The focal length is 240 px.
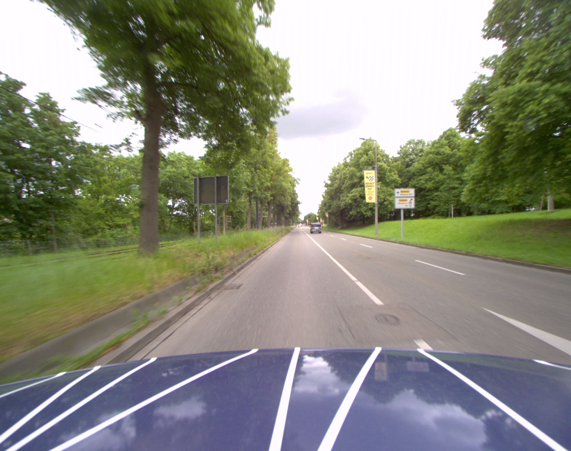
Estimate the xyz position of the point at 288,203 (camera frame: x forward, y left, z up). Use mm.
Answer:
(41565, -752, 3726)

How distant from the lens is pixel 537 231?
39.6ft

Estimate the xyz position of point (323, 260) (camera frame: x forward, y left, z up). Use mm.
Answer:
(10125, -1651, -1491)

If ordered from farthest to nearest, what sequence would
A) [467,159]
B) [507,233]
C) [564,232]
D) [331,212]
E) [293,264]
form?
[331,212], [467,159], [507,233], [564,232], [293,264]

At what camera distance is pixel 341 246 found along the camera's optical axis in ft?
51.2

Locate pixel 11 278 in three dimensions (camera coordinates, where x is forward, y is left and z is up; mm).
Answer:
(4015, 4288, -844)

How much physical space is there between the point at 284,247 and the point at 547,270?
1390cm

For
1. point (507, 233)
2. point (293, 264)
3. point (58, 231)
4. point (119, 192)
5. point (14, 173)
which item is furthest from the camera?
point (119, 192)

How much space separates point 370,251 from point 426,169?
44681mm

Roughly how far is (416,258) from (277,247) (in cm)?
1032

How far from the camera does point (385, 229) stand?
1183 inches

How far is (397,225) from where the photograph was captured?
30.1m

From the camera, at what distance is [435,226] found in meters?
21.7

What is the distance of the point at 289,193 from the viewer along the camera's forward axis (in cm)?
4124

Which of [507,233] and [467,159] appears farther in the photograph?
[467,159]

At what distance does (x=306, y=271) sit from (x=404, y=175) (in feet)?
172

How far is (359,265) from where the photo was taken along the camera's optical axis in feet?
28.2

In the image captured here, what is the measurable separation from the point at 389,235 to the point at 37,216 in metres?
27.6

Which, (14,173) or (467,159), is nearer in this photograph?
(14,173)

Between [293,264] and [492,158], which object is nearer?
[293,264]

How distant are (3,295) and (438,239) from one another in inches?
757

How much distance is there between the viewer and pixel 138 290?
4257 millimetres

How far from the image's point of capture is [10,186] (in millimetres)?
17479
